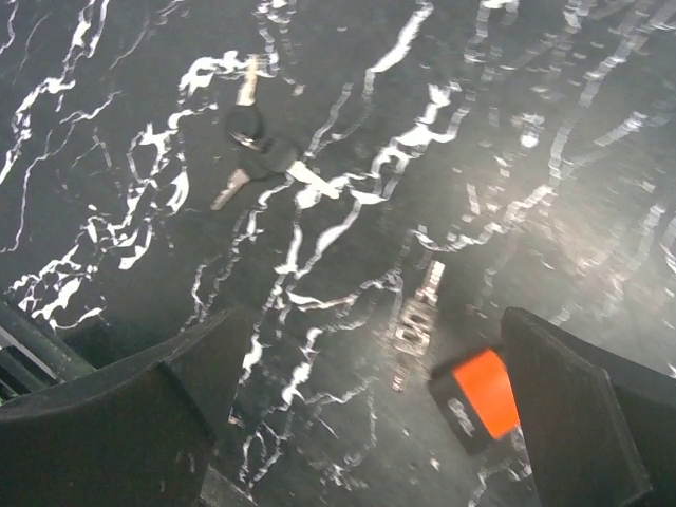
What left-right shift would put the TCP in line with the key at column 243, row 126? Reply in plain English.
Answer: Roughly 3.2 in left.
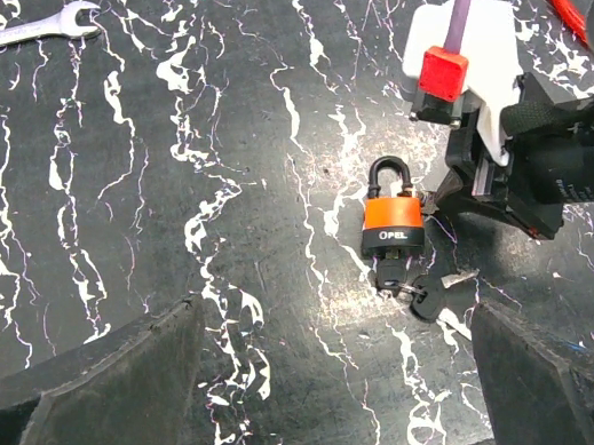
What left-right shift would put the TCP in line with the wrench at column 57, row 25? Reply in plain English.
Answer: Roughly 9.8 in left.
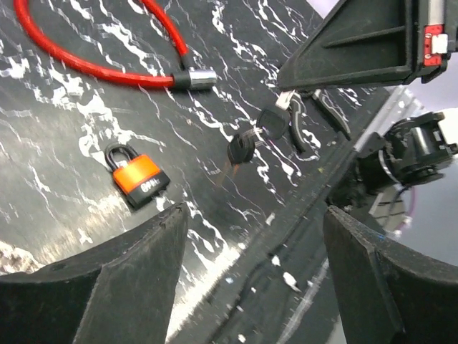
What left-right shift would put the TCP in line with the padlock at column 141, row 179? Reply in plain English.
Answer: Roughly 4.8 in left.
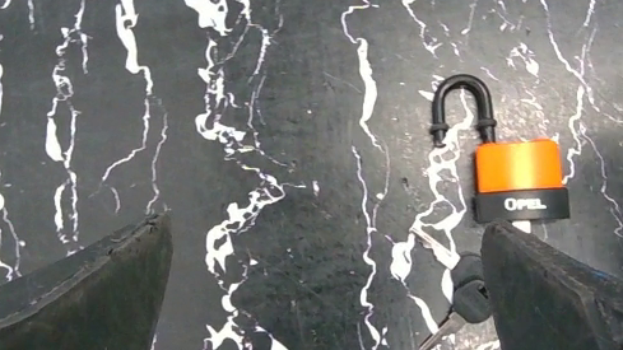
What left-right shift would put the TCP in line with the black shackle at column 464, row 82? Reply in plain English.
Answer: Roughly 3.0 in right.
